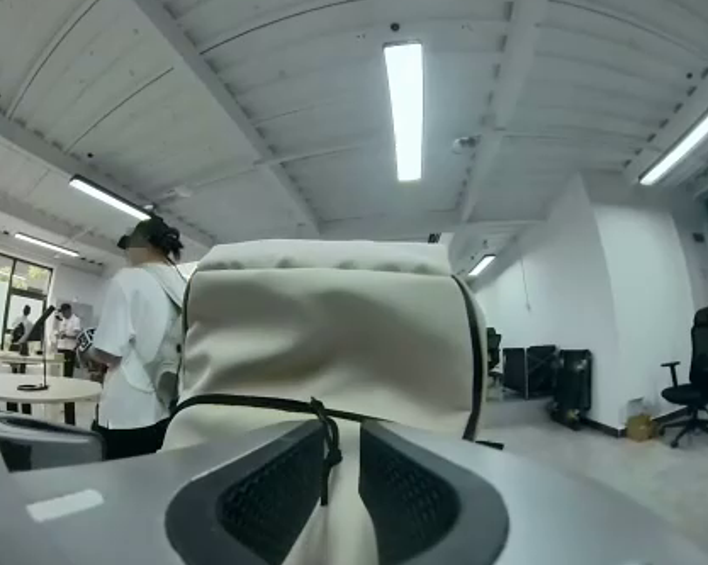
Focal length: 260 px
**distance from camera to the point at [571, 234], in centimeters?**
254.3 cm

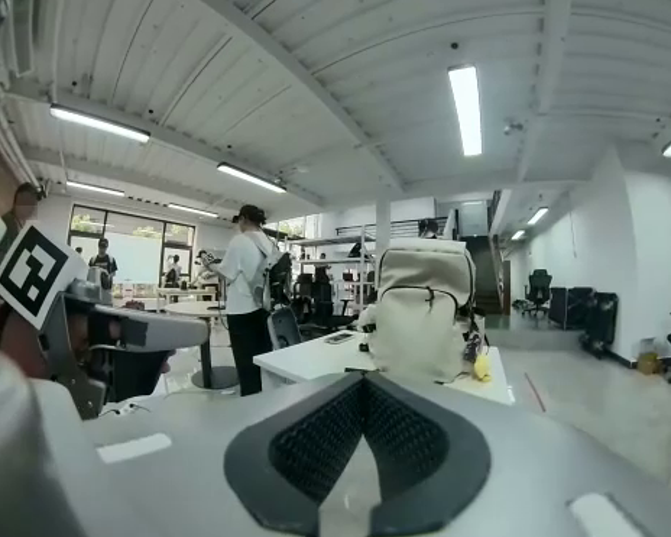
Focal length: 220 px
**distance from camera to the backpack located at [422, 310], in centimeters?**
58.2 cm

